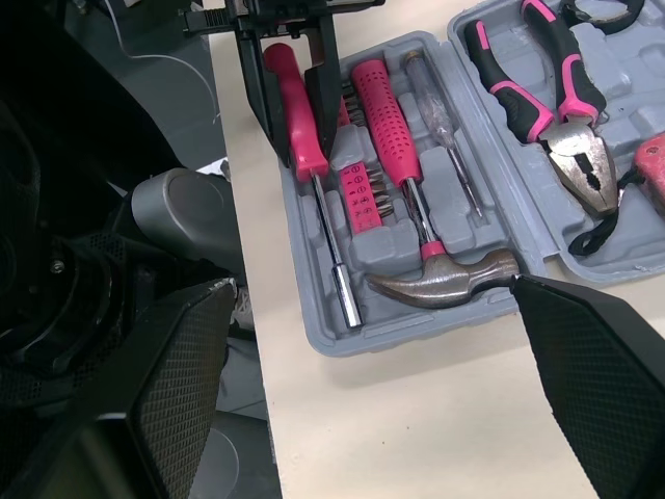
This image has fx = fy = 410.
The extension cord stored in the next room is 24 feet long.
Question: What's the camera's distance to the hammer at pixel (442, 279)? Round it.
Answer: 20cm

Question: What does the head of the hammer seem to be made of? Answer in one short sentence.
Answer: It seems to be made of metal.

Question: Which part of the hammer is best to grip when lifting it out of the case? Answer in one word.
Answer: Handle

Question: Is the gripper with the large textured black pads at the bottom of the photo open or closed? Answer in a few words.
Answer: It is wide open

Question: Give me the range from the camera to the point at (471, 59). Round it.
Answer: 26cm

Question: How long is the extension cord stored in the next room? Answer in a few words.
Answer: 24 feet

